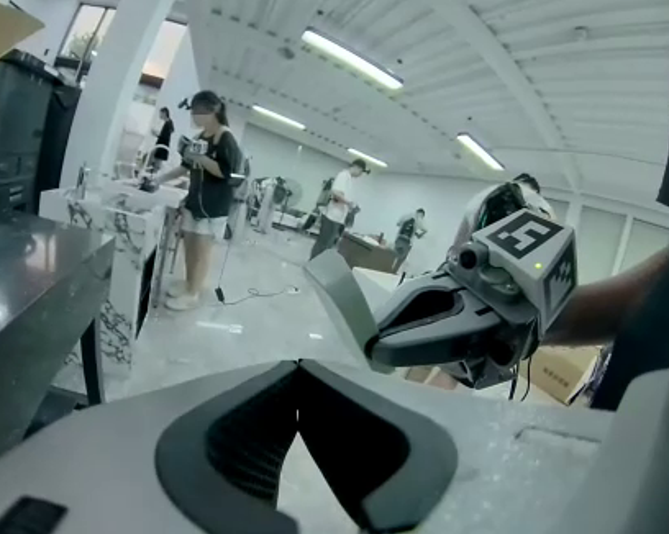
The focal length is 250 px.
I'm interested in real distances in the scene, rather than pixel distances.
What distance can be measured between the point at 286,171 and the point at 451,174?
3245 millimetres

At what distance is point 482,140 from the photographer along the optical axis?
336.7cm

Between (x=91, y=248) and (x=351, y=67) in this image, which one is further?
(x=351, y=67)

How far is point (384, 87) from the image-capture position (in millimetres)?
2872

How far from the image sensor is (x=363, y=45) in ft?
6.779

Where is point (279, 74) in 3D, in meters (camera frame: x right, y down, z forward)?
(-0.772, -2.962, 3.068)

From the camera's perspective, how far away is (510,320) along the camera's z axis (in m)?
0.170

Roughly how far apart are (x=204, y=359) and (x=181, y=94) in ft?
15.473

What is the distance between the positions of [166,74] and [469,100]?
5051mm

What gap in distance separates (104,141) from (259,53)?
2.838 metres

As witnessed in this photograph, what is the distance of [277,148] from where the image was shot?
13.356 ft

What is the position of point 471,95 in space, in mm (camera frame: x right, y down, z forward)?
(1700, -1961, 2396)

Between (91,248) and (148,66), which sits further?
(148,66)

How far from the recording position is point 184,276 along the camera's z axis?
2083 mm

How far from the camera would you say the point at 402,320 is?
8.40 inches

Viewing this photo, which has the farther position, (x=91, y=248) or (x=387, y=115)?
(x=387, y=115)

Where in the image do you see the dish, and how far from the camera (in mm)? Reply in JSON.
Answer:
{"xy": [341, 303], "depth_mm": 185}

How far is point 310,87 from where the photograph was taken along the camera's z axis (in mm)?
3314
